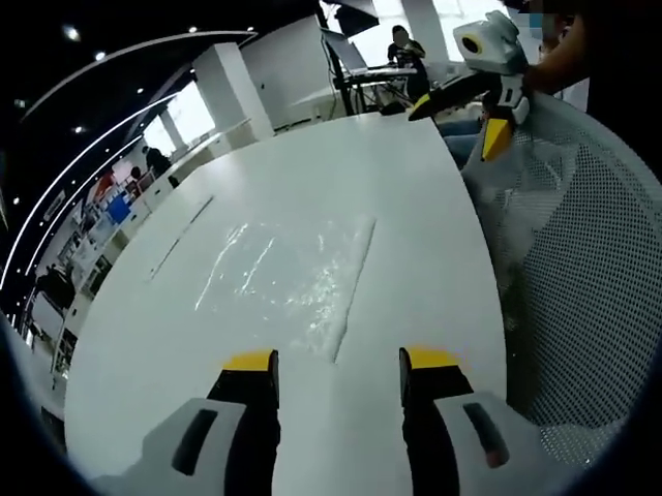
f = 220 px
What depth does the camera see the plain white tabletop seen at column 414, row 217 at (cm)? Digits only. 25.4
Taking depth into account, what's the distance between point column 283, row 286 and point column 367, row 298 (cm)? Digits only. 9.7
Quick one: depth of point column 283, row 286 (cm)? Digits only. 24.0
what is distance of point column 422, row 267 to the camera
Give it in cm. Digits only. 20.4
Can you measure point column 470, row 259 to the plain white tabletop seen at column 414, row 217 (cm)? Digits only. 8.9
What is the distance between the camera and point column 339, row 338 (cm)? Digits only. 18.0
